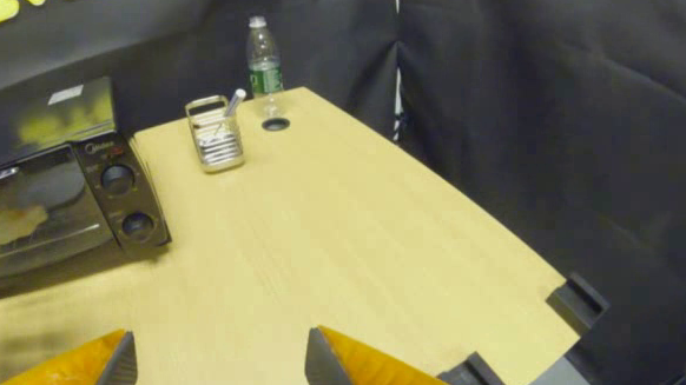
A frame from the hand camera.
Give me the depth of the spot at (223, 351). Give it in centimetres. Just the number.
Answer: 33.4
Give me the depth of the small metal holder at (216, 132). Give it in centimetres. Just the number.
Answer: 58.3
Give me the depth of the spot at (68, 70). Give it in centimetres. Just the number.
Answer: 62.7
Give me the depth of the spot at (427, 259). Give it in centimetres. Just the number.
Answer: 44.1
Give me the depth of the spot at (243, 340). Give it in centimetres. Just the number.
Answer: 34.6
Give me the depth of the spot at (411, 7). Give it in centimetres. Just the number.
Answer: 97.2
